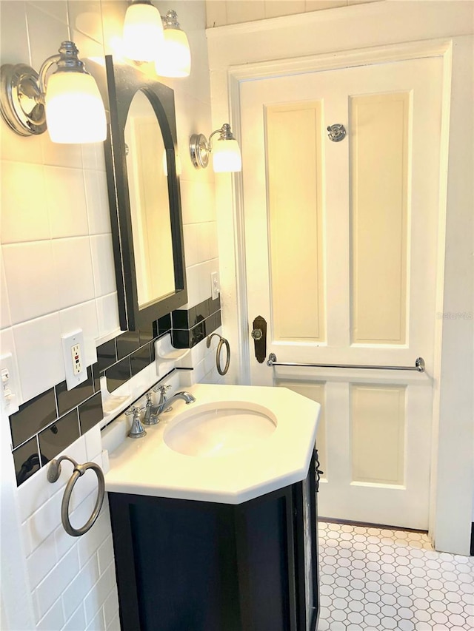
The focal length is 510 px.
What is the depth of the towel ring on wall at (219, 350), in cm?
200.0
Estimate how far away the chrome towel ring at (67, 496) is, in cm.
102.9
